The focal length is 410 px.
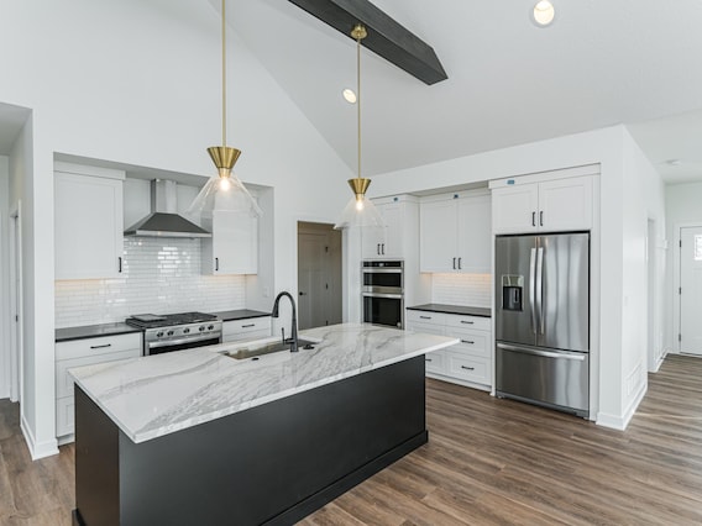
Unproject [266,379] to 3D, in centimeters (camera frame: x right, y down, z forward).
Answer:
(-45, 62, 219)

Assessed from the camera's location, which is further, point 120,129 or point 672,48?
point 120,129

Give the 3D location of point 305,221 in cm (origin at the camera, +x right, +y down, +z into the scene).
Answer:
(-59, -54, 539)

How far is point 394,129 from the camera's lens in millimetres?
4810

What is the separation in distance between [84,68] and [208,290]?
257cm

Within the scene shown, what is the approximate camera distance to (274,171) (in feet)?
16.3

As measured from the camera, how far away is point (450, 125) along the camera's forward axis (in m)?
4.41

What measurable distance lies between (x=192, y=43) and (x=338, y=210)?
2629mm

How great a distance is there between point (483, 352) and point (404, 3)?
3.65m

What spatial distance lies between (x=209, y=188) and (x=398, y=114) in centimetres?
275

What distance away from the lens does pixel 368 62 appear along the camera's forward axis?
4006 millimetres

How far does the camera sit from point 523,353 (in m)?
4.35

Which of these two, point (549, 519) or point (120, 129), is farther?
point (120, 129)

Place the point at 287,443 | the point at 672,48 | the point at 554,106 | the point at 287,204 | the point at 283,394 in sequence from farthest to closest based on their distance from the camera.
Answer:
the point at 287,204 → the point at 554,106 → the point at 672,48 → the point at 287,443 → the point at 283,394

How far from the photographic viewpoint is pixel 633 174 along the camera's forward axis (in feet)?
13.2

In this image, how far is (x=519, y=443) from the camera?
11.3 feet

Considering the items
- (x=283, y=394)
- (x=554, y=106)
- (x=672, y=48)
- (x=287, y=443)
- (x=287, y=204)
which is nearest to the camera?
(x=283, y=394)

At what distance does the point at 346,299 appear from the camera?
6.03 m

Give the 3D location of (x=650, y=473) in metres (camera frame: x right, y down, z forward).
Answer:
(2.17, 1.53, 2.94)

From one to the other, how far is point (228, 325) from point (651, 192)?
213 inches

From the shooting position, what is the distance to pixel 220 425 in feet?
6.88

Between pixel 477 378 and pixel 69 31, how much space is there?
206 inches

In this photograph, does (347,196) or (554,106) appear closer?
(554,106)
